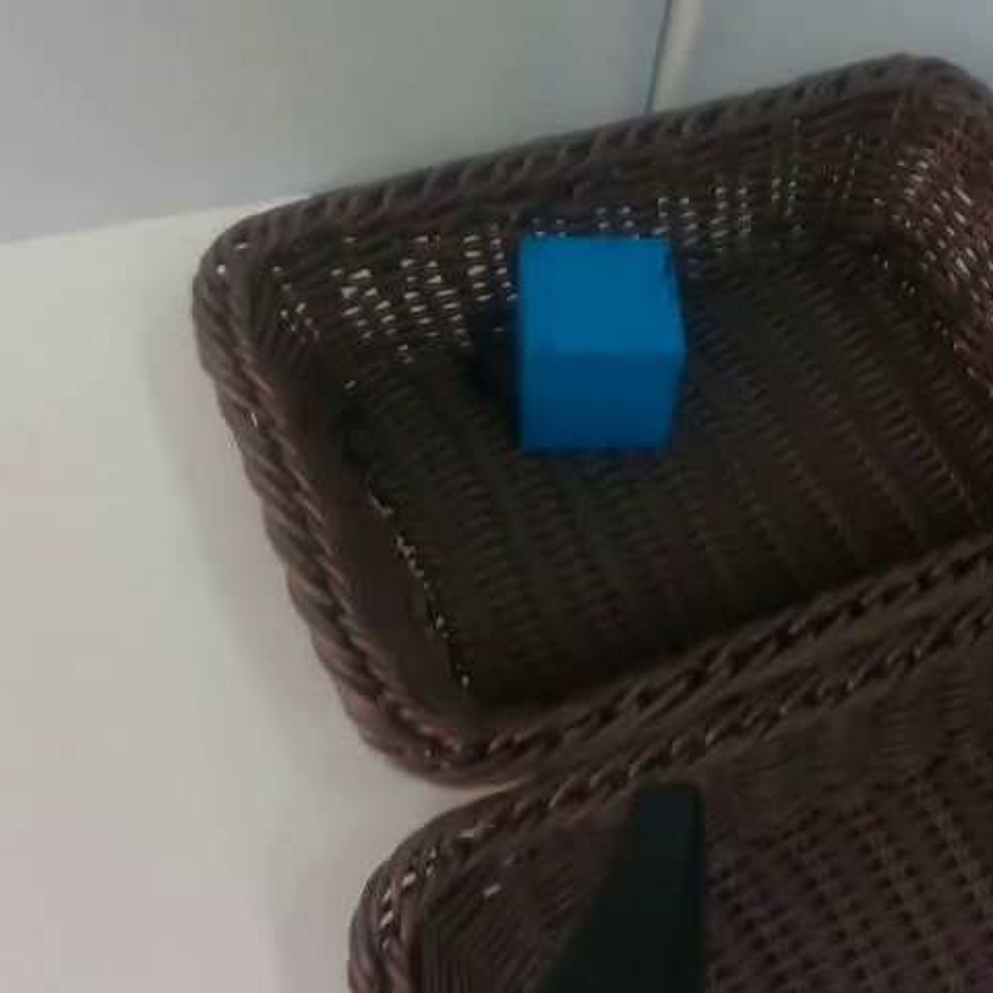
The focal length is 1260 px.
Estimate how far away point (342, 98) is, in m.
0.444
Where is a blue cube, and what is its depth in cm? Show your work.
Pixel: (603, 350)
Edge pixels: (602, 236), (602, 447)
Size in pixels = 447 - 236 = 211 px
Actual size: about 6.9 cm
Depth = focal length * actual size / size in pixels = 1260 * 6.9 / 211 = 41.2 cm
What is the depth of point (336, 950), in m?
0.368
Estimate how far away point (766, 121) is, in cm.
44.0
